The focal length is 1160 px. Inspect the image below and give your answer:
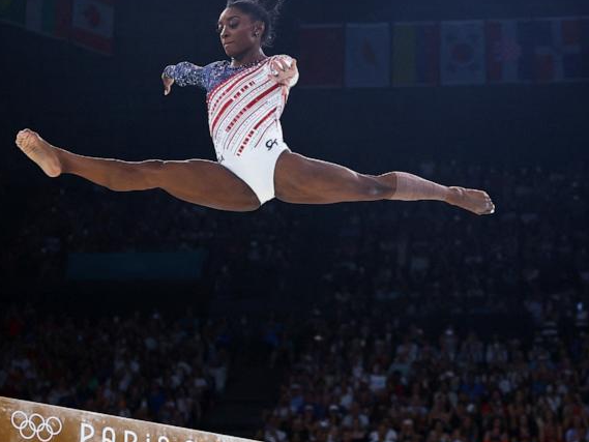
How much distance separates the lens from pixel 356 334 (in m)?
18.7

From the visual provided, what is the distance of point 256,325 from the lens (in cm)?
2044

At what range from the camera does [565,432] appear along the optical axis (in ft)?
48.1

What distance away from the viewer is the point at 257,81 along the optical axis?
16.9 feet

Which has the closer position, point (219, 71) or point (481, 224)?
point (219, 71)

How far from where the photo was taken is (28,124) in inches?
1023

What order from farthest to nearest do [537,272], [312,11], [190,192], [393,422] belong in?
[312,11] → [537,272] → [393,422] → [190,192]

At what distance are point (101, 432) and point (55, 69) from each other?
2218 centimetres

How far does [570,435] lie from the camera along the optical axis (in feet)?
47.5

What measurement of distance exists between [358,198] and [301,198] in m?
0.27

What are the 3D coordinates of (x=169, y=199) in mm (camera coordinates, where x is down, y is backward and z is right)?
(-440, -23624, -2535)

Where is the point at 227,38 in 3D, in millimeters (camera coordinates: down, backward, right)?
(-811, -5189, -299)

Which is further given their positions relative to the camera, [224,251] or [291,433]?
[224,251]

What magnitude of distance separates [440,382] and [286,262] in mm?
6132

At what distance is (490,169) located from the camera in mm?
23705

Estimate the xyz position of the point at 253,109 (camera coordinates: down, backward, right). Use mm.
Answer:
(-493, -5142, -182)

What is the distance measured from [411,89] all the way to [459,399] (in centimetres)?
1102

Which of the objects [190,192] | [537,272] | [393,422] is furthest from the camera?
[537,272]

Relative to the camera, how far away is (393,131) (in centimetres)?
2554

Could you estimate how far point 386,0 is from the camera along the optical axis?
25074 mm

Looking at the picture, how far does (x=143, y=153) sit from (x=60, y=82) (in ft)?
7.93

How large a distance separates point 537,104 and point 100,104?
31.5ft

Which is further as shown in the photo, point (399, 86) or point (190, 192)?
point (399, 86)
